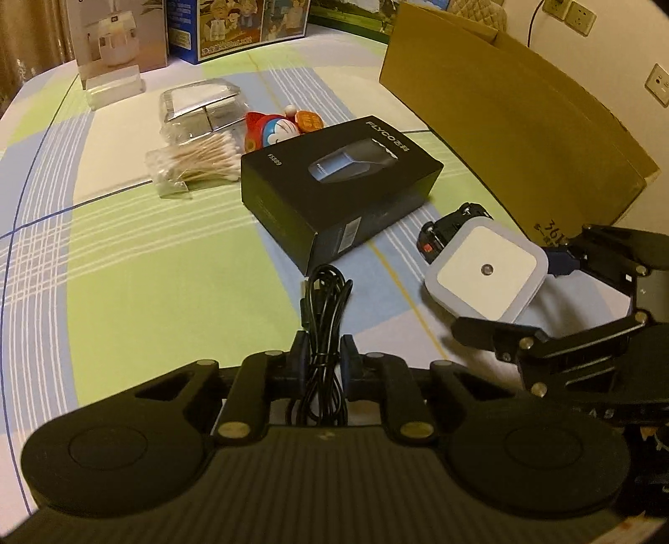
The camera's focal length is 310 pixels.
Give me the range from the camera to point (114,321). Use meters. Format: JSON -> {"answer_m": 0.154}
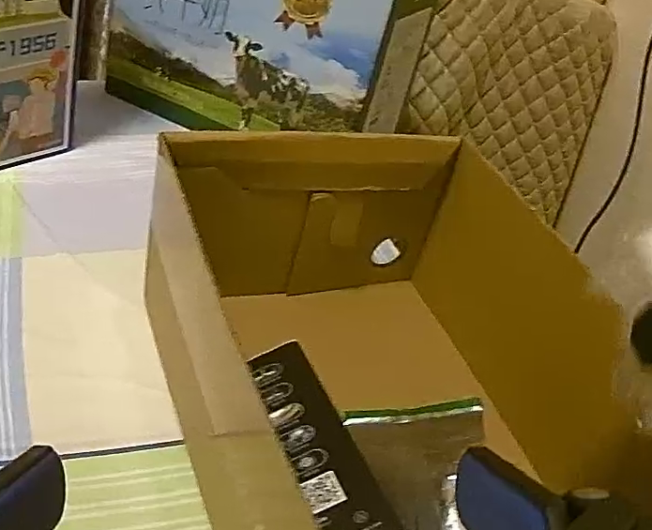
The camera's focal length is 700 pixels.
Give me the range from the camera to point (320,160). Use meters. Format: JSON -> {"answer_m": 0.424}
